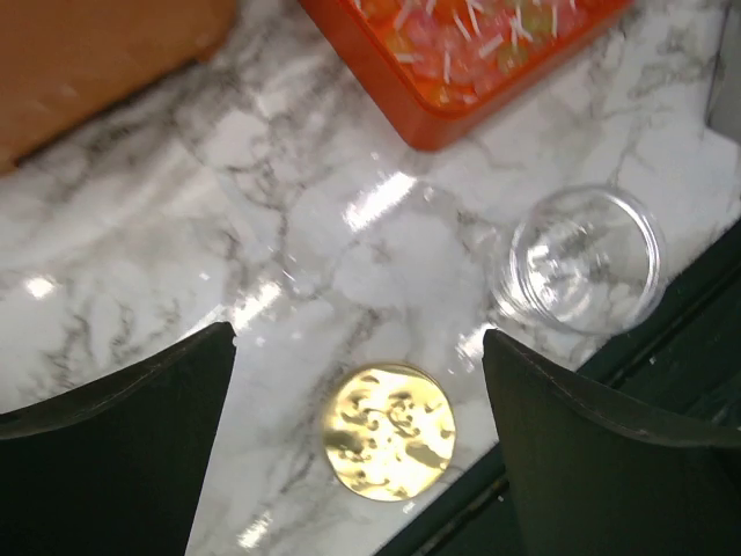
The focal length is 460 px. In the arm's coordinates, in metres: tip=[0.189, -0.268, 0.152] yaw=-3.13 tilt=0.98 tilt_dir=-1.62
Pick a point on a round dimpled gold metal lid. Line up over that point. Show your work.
Round dimpled gold metal lid: at (387, 423)
Where the gripper would land: (346, 336)
Offset right in the picture ≈ 0.025 m
Offset up in the picture ≈ -0.054 m
Picture right, in the arm's axes = (cos(yaw), sin(yaw)) = (cos(-3.13), sin(-3.13)) = (-1.000, -0.012)
Picture up, in the arm's axes = (-sin(yaw), cos(yaw)) = (0.012, -1.000)
Move = offset right × picture right + offset up × picture up = 0.025 × (-1.000, -0.012) + (-0.054) × (0.012, -1.000) = (-0.026, 0.054) m
Target = tip + move = (0.189, -0.268) + (-0.026, 0.054) = (0.163, -0.214) m
Length of the move = √((-0.026)² + 0.054²) = 0.060 m
Lined up already (within 0.02 m)? 0.060 ≥ 0.02, so no
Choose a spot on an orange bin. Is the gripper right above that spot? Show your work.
Orange bin: at (428, 124)
Where the gripper would land: (346, 336)
Offset right in the picture ≈ 0.046 m
Offset up in the picture ≈ 0.120 m
Picture right, in the arm's axes = (cos(yaw), sin(yaw)) = (cos(-3.13), sin(-3.13)) = (-1.000, -0.012)
Picture up, in the arm's axes = (-sin(yaw), cos(yaw)) = (0.012, -1.000)
Move = offset right × picture right + offset up × picture up = 0.046 × (-1.000, -0.012) + 0.120 × (0.012, -1.000) = (-0.045, -0.121) m
Target = tip + move = (0.189, -0.268) + (-0.045, -0.121) = (0.144, -0.389) m
Length of the move = √((-0.045)² + (-0.121)²) = 0.129 m
Lined up (within 0.02 m)? 0.129 ≥ 0.02, so no
